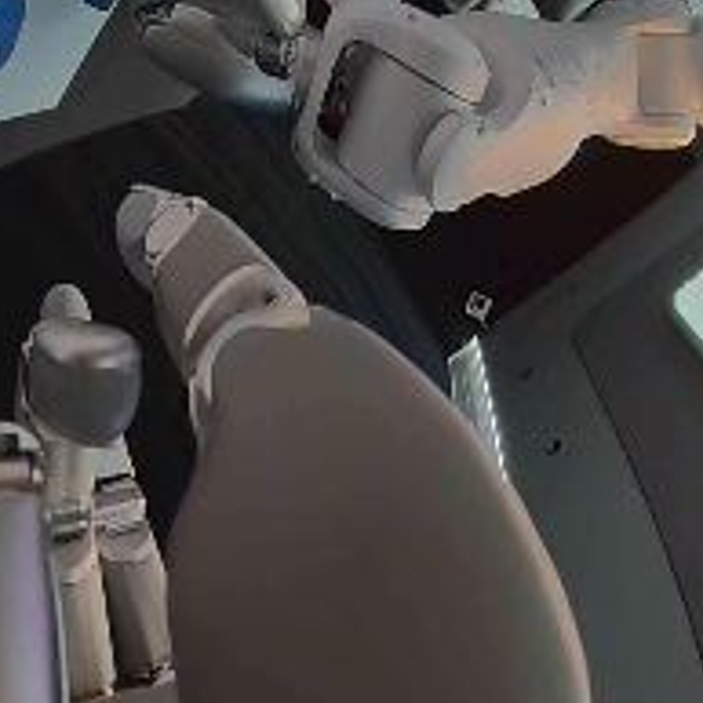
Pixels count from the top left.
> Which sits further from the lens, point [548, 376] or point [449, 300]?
Point [449, 300]
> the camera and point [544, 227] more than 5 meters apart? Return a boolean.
False
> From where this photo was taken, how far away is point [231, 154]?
1.65 meters
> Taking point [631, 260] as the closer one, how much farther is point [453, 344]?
0.60 meters
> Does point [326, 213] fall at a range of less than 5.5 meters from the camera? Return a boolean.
True
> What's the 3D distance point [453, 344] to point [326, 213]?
1.19 meters
